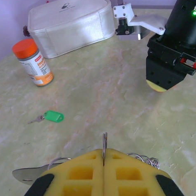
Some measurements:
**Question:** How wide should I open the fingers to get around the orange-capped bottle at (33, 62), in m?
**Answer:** About 0.049 meters

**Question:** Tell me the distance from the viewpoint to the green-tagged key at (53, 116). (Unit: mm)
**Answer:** About 336 millimeters

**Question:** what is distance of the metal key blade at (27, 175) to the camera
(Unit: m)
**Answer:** About 0.268 meters

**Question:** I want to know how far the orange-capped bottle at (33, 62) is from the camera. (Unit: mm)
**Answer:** About 364 millimeters

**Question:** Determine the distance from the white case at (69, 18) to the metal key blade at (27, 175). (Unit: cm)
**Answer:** About 39.8 centimeters

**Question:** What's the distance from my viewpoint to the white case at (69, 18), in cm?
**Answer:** About 45.5 centimeters

